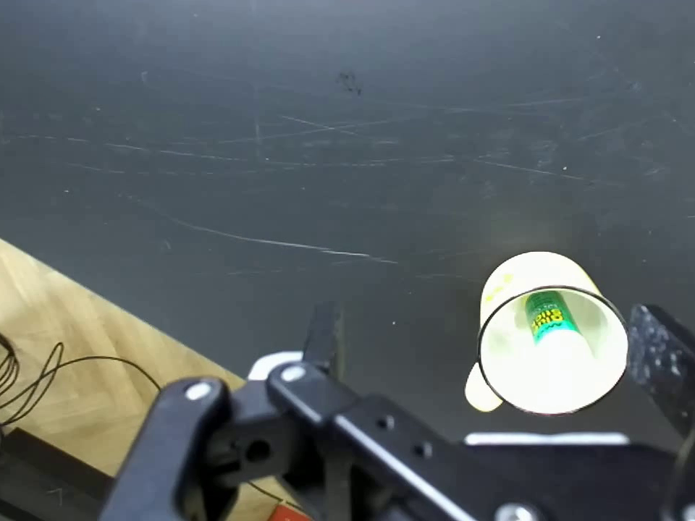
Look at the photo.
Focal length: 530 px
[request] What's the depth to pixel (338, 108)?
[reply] 15.7 inches
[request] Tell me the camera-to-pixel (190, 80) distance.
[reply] 16.4 inches
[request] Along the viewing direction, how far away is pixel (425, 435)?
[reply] 3.5 inches
